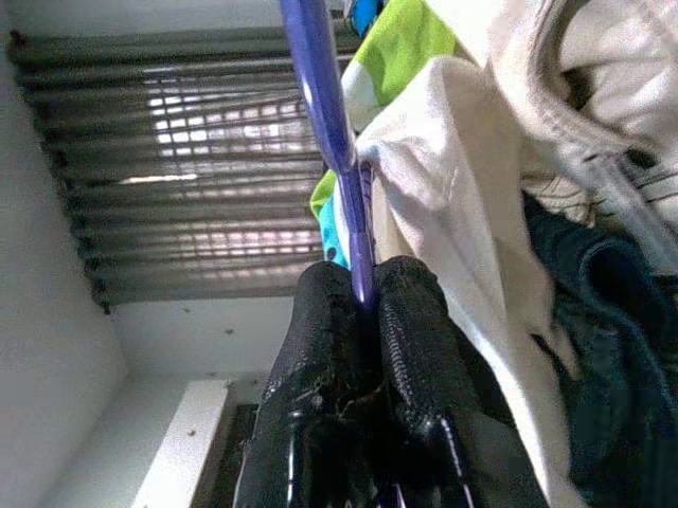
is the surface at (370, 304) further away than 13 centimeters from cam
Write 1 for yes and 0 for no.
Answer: 0
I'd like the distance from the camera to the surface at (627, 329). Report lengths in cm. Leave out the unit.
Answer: 16.2
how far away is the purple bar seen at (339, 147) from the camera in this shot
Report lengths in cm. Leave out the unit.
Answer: 7.1
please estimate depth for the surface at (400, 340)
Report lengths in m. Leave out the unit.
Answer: 0.067
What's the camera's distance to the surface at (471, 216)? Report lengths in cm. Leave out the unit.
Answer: 14.6
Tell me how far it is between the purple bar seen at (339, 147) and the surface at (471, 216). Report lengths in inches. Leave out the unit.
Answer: 3.4
